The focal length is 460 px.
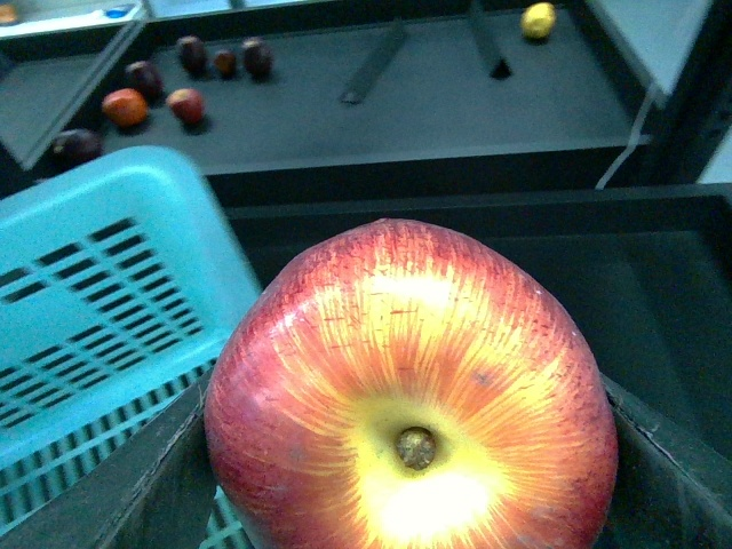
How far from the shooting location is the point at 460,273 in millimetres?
68

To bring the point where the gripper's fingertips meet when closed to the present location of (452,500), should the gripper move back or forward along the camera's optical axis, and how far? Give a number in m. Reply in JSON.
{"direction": "back", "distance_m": 0.032}

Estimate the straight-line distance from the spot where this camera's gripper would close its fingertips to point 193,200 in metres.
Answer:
0.190

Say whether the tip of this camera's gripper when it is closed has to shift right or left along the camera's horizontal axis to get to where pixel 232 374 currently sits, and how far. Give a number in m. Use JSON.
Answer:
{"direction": "left", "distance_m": 0.028}

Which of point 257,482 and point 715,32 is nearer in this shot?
point 257,482

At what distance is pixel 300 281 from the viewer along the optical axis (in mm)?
71

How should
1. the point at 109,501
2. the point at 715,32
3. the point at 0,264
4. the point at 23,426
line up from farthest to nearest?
the point at 715,32 > the point at 23,426 > the point at 0,264 > the point at 109,501

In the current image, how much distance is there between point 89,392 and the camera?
14.18 inches

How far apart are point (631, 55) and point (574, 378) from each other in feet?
3.410

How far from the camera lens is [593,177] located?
29.21 inches

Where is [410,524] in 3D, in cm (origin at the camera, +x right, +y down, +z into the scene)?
(0.7, 3.6, 6.7)

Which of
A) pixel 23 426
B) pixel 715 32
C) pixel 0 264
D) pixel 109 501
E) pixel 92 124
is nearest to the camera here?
pixel 109 501

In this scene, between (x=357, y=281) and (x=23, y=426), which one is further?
(x=23, y=426)

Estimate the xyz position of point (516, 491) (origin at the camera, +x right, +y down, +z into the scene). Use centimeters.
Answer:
(2.2, 3.1, 6.6)

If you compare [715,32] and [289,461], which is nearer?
[289,461]

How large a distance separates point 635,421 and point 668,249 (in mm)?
708

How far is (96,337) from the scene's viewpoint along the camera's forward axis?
1.049ft

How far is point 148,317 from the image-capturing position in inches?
13.81

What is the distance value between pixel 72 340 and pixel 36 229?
105mm

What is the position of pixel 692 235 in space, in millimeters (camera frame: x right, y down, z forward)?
(486, -67, 672)

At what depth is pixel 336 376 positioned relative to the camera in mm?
65

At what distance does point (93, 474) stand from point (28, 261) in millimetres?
246

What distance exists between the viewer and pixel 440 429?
69mm

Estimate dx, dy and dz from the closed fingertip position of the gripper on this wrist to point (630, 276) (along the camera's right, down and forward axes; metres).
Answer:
(0.364, -0.028, 0.536)

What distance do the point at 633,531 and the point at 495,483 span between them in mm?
29

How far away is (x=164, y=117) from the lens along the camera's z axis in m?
1.029
